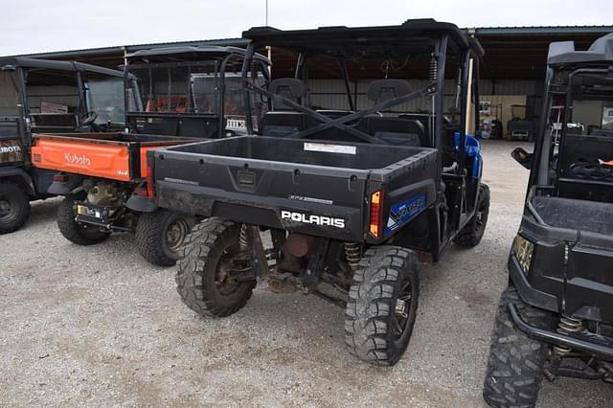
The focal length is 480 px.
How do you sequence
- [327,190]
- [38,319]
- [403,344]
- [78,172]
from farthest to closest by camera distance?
[78,172] → [38,319] → [403,344] → [327,190]

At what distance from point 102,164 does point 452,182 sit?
3158 mm

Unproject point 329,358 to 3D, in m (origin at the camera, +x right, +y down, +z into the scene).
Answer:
(0.16, 1.03, 3.18)

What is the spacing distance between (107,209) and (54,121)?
2.94 meters

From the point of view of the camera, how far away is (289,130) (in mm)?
4246

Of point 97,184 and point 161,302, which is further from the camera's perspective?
point 97,184

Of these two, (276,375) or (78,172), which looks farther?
(78,172)

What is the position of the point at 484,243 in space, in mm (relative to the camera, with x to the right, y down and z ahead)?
(2121, 475, 5707)

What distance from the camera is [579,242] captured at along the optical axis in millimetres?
2059

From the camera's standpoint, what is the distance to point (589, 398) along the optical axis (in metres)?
2.74

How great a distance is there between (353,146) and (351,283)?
116 cm

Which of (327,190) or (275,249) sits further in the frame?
(275,249)

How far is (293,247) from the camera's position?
3.27 m

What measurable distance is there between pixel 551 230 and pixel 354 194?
0.94m

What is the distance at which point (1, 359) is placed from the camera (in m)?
3.12

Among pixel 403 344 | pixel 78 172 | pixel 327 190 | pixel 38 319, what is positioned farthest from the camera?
pixel 78 172

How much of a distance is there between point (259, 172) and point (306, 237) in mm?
627

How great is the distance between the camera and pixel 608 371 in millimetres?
2256

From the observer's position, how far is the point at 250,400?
107 inches

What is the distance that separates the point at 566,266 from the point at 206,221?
7.89ft

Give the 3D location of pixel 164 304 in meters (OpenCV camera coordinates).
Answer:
(-1.18, 0.83, 3.97)

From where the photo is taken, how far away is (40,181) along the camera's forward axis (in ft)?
20.0

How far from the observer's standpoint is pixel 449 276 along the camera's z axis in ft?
15.3
